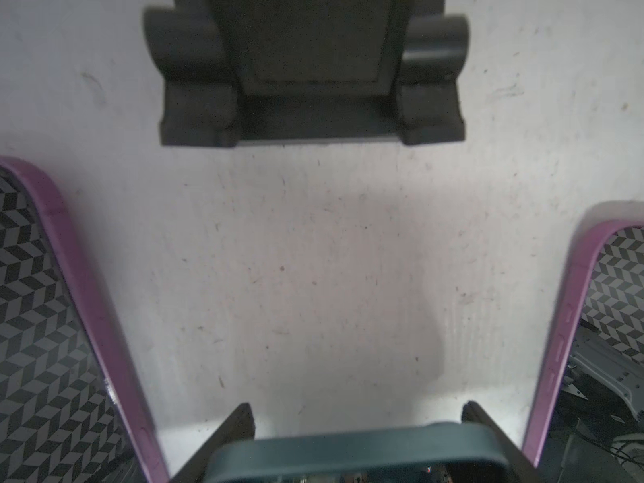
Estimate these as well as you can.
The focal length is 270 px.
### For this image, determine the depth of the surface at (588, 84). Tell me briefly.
Roughly 3 in from the viewpoint.

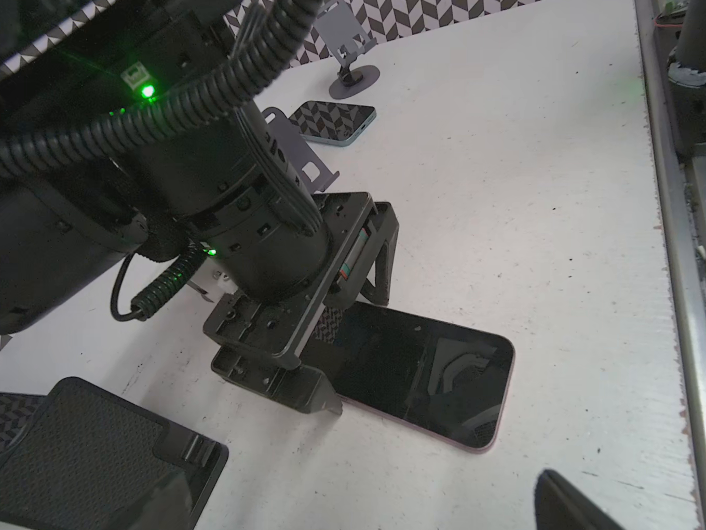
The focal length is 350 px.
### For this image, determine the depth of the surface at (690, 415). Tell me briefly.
Roughly 7 in from the viewpoint.

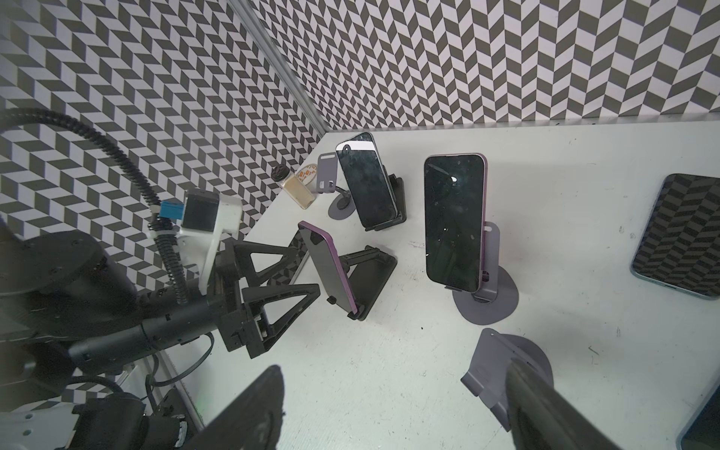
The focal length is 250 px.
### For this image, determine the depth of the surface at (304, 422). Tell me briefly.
Roughly 14 in from the viewpoint.

